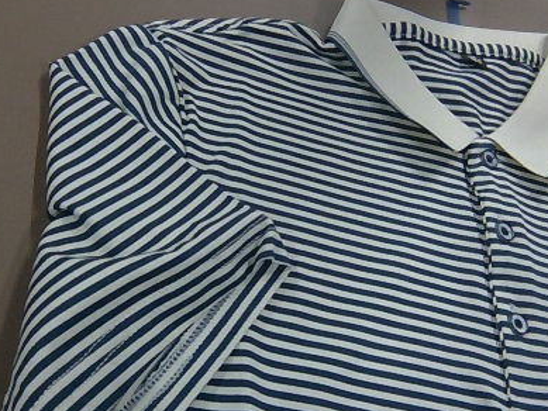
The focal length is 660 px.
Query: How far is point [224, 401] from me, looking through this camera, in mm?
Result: 256 mm
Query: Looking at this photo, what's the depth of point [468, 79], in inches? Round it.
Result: 16 in
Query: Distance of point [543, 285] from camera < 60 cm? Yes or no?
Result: yes
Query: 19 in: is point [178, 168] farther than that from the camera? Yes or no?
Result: no
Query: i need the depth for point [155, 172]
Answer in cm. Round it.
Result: 29 cm
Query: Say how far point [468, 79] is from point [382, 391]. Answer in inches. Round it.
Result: 8 in
